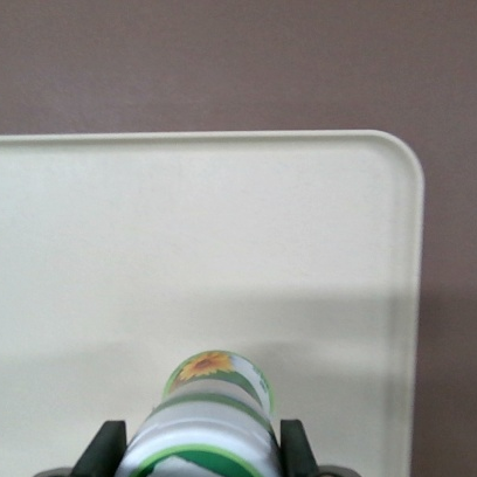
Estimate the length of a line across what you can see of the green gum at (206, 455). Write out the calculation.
Actual size ≈ 4.3 cm
Opposite edges: (123, 455), (278, 455)
Size in the image = 278 − 123 = 155 px
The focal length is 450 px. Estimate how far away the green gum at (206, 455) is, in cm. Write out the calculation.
Distance from the camera = focal length × actual size ÷ size in the image = 450 × 4.3 ÷ 155 = 12.5 cm
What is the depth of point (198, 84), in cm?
27.5
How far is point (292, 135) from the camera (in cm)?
27.2
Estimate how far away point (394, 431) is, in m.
0.302
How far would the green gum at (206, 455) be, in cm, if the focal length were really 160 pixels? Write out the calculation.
Distance from the camera = focal length × actual size ÷ size in the image = 160 × 4.3 ÷ 155 = 4.4 cm
